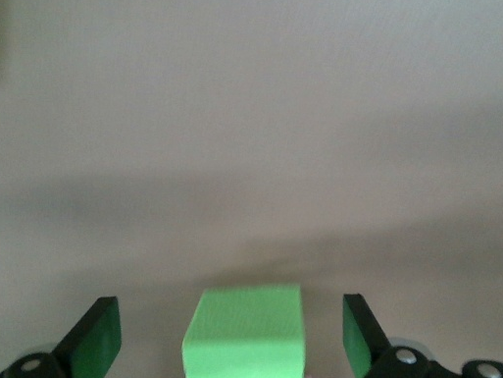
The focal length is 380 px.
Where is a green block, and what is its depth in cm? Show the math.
Position in the image: (243, 347)
Opposite edges: (183, 340), (304, 340)
Apparent size = 304 − 183 = 121 px
Real size ≈ 5.4 cm
Distance from the camera = focal length × real size ÷ apparent size = 380 × 5.4 ÷ 121 = 17.0 cm
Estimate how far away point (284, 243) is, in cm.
23.3
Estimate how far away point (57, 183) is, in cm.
23.1
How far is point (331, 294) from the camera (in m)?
0.238
